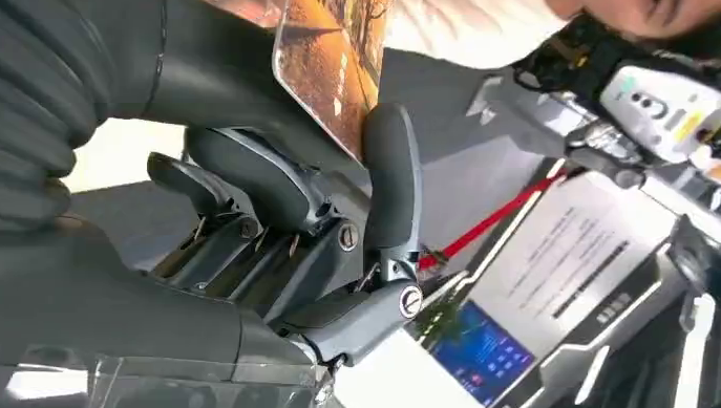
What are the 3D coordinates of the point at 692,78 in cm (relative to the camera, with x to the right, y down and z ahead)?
(97.3, -37.0, 127.5)

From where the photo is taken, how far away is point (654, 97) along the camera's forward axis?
4.398 ft

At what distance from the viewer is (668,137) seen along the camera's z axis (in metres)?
1.336

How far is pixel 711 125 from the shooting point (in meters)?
1.280

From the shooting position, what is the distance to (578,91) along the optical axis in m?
1.567

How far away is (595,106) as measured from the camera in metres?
1.524

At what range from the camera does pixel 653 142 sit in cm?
136.9

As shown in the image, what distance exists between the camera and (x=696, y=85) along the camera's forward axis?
4.150 feet

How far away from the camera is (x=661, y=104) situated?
1329 millimetres

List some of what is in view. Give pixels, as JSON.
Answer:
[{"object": "card", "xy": [341, 46]}, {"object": "lit screen", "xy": [481, 355]}]
